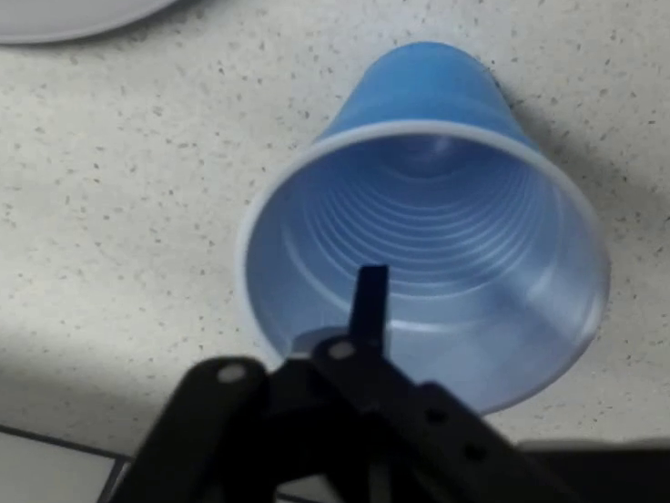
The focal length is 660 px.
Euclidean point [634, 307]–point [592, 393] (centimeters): 6.0
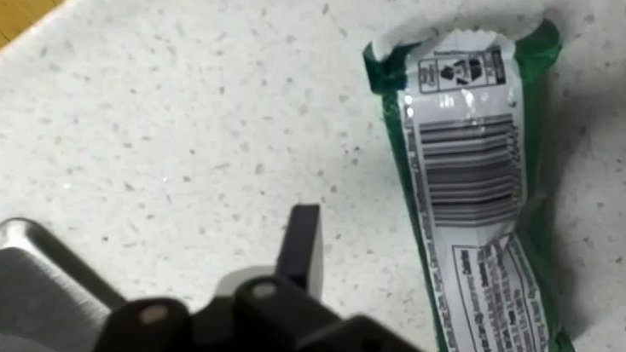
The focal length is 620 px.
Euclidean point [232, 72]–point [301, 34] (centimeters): 2.4
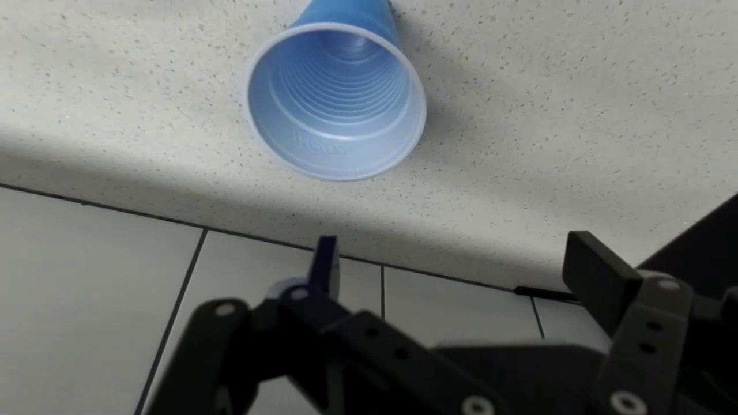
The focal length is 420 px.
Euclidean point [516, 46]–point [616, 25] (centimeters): 6.8
